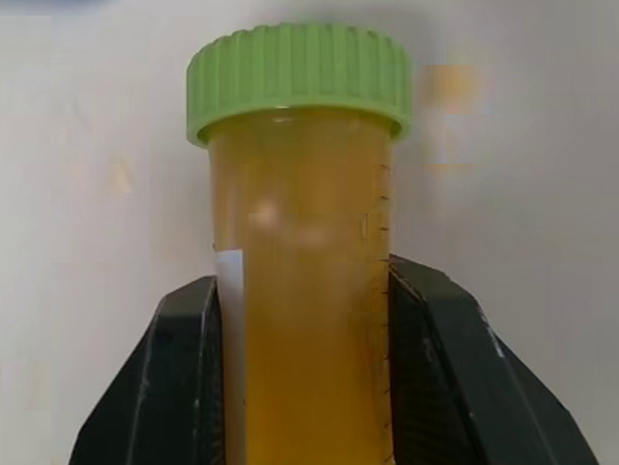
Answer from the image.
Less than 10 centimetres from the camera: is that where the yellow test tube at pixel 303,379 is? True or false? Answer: True
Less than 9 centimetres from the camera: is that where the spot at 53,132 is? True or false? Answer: False
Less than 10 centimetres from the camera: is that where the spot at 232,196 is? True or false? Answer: True
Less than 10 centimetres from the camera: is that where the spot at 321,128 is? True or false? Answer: True
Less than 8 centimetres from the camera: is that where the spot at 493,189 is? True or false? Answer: False
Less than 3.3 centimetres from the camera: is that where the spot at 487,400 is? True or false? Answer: False
